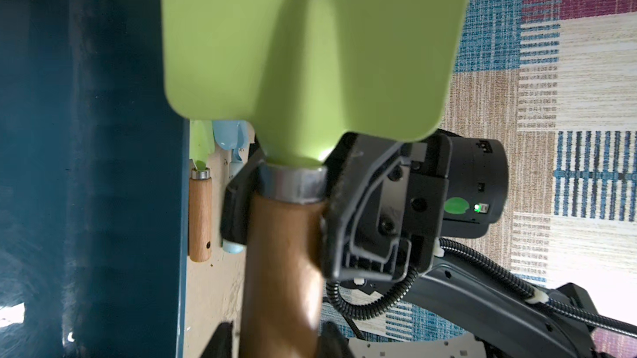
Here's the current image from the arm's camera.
The arm's lateral step to align the jaws with the shovel at (307, 6) is 0.5 centimetres to the right.
